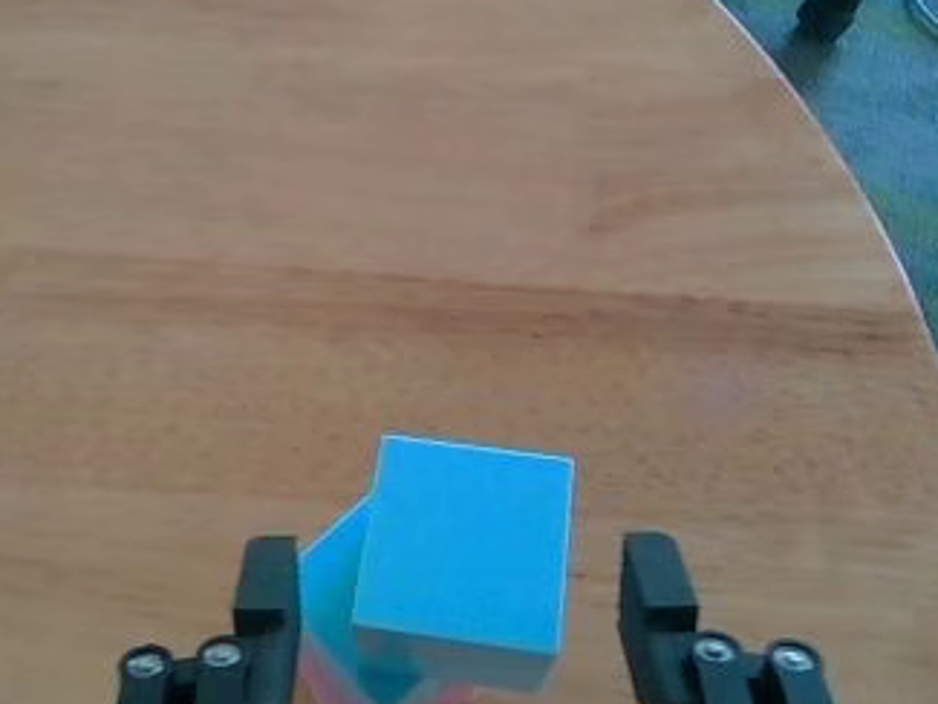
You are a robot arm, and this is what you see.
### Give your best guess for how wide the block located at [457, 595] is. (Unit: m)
About 0.029 m, judging by the image.

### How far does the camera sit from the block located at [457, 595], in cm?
Approximately 16.0 cm.

